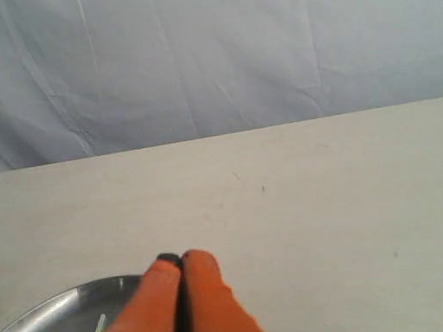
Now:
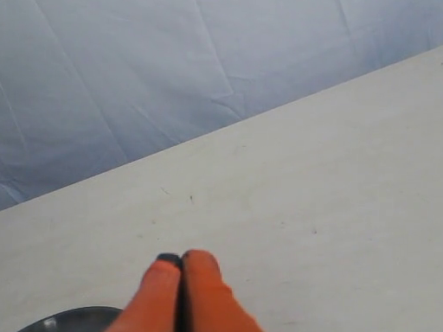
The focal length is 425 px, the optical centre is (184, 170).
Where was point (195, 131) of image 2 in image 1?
[271, 117]
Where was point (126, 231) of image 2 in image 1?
[193, 208]
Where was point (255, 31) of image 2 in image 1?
[359, 25]
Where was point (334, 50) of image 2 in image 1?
[440, 59]
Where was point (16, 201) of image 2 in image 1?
[84, 152]
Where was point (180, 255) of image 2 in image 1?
on the gripper
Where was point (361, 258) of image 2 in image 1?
[442, 295]
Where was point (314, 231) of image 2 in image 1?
[393, 254]
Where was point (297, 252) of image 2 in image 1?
[372, 271]
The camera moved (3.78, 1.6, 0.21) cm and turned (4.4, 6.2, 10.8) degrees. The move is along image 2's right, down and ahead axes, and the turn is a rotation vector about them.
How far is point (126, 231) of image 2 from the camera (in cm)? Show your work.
In image 1: (193, 208)
Lens distortion: small
With the camera's turn undone = (193, 208) rotated by (-4.4, -6.2, -10.8) degrees = (157, 243)
Disparity in x = 157 - 126 = 31 px
Pixels from centre = 157 - 184 = -27 px
Depth = (focal length · move right - pixels from centre · move ahead) / disparity = (425 · 3.78 - (-27) · 0.21) / 31 = (1606.5 - (-5.67)) / 31 = 1612.17 / 31 = 52.0 cm
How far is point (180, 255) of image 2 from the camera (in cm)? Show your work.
In image 1: it moves with the camera, so can't triangulate
Estimated depth ≈ 11.0 cm
